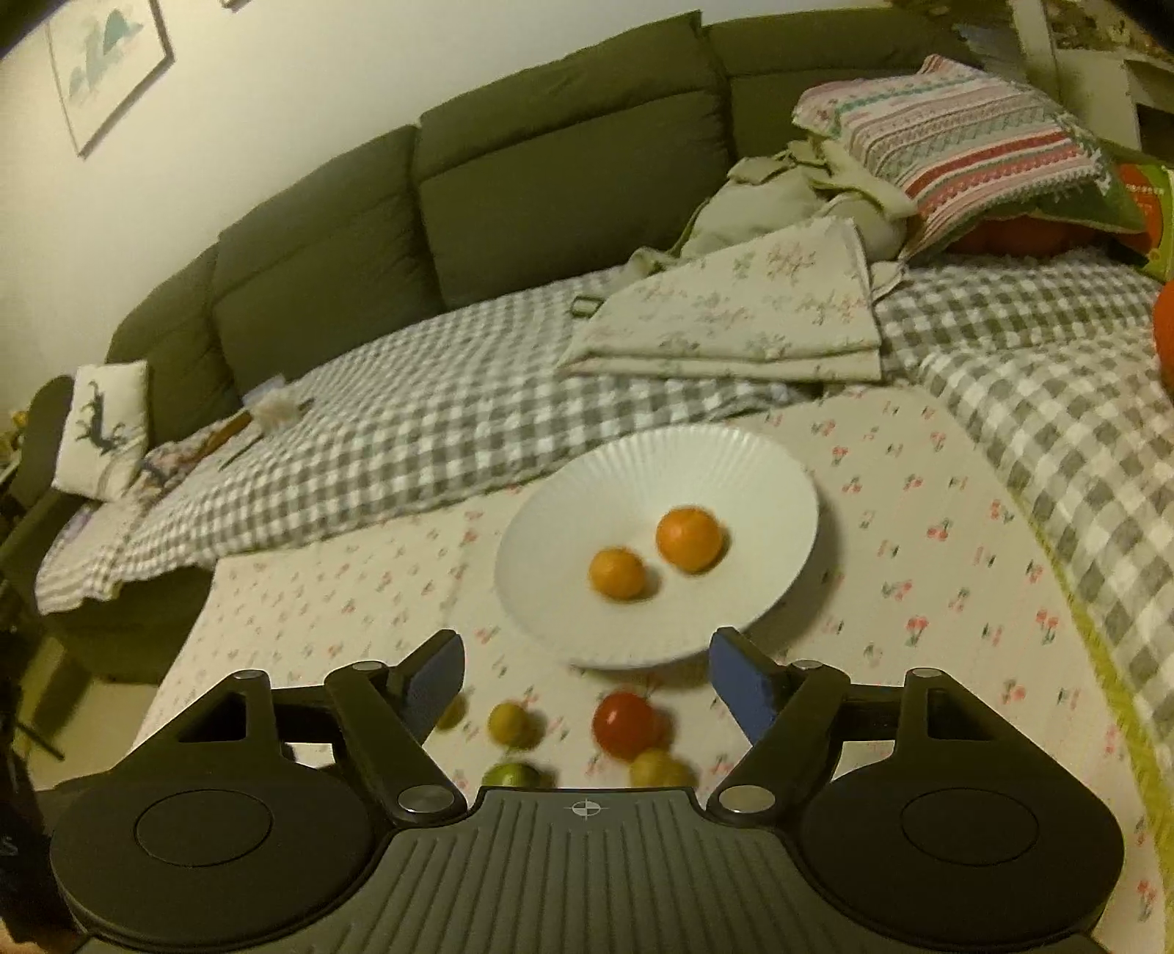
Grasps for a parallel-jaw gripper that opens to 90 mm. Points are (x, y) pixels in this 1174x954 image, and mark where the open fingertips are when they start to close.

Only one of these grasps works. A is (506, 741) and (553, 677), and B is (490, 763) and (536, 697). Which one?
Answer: B

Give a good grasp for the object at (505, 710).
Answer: [[486, 758], [544, 704]]

